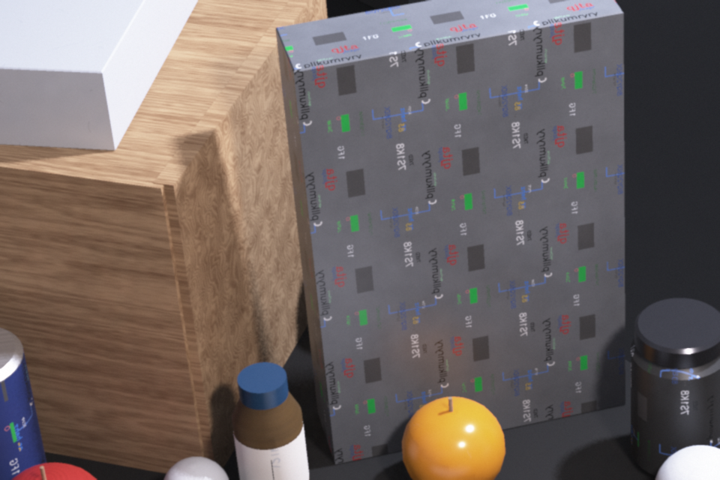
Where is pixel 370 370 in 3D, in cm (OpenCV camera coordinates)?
(0.7, 8.1, 134.2)

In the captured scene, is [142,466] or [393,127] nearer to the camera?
[393,127]

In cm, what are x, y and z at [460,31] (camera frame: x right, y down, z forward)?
(5.8, -12.0, 123.5)

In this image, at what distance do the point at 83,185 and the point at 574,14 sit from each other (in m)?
0.304

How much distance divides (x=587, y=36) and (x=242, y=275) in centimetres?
28.1

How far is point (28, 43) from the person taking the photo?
4.225ft

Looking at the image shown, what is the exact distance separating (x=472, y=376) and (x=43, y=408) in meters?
0.277

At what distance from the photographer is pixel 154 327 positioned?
4.306ft

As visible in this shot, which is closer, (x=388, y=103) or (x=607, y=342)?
(x=388, y=103)

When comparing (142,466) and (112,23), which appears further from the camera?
(142,466)

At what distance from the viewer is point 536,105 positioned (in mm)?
1261

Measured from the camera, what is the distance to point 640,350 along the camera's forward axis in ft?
4.262

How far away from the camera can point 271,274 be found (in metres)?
1.421

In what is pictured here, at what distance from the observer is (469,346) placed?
1349 mm

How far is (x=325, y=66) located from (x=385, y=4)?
2.209 meters

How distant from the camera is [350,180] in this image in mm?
1260

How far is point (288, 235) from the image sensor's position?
56.76 inches
